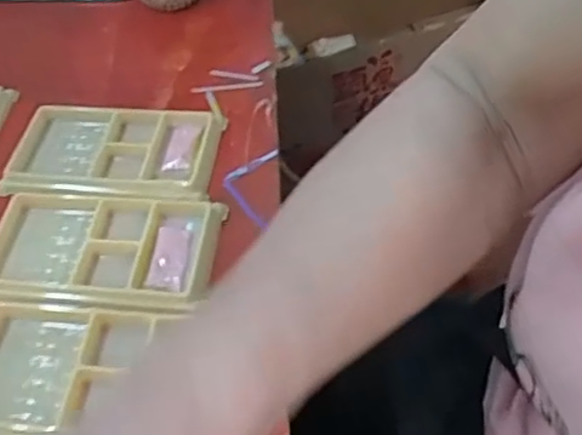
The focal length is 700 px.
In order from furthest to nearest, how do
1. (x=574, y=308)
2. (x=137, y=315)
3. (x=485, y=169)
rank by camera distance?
(x=137, y=315), (x=485, y=169), (x=574, y=308)

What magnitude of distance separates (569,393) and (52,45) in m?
0.462

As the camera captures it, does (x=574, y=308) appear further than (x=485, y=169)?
No

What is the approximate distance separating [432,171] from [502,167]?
3.9cm

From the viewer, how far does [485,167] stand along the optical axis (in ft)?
0.987

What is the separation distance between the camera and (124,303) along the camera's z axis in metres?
0.382

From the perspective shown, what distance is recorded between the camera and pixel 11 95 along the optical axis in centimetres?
50.1

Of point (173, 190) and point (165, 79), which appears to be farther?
point (165, 79)

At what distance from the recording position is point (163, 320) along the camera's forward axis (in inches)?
14.56

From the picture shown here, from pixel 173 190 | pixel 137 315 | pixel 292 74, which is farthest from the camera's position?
pixel 292 74

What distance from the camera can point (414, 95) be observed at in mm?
316

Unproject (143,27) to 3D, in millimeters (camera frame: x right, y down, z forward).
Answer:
(-122, -158, 565)

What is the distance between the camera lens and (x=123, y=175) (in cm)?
45.9

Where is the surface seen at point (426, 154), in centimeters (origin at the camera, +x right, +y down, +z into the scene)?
(5.4, -2.5, 28.3)

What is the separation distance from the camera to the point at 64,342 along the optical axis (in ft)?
1.241

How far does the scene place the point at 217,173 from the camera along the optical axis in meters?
0.449

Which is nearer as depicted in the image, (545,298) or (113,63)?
(545,298)

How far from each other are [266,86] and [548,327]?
28.0 cm

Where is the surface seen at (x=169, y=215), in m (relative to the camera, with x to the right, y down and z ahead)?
(-0.075, -0.001, 0.424)

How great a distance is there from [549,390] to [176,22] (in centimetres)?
40.3

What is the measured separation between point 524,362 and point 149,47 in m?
0.363

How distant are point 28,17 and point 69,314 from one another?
1.086ft

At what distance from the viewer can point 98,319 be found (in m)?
0.370
